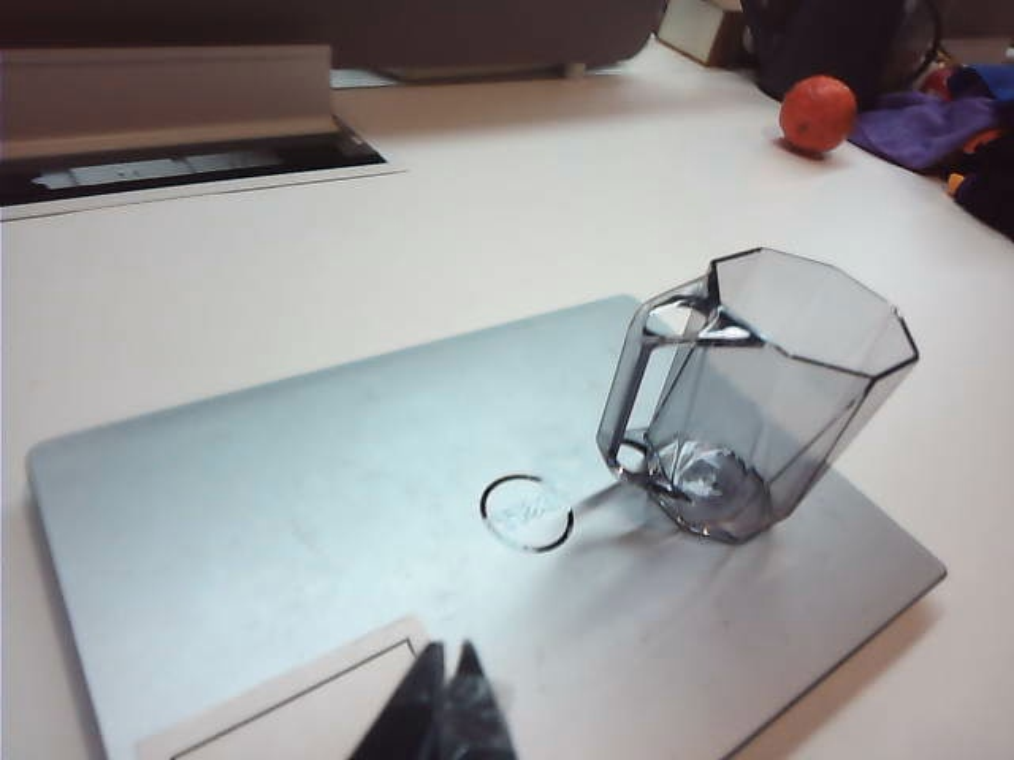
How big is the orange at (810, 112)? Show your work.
Real size ≈ 7.4 cm
Opposite edges: (781, 105), (852, 122)
Size in the image = √((852 - 781)² + (122 - 105)²) = 73 px
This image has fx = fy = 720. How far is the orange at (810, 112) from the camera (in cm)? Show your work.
Distance = focal length × real size / size in the image = 720 × 7.4 / 73 = 73.0 cm
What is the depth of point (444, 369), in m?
0.356
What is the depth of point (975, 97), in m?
0.790
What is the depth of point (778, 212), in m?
0.646
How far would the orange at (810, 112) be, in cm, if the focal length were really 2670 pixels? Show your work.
Distance = focal length × real size / size in the image = 2670 × 7.4 / 73 = 270.7 cm
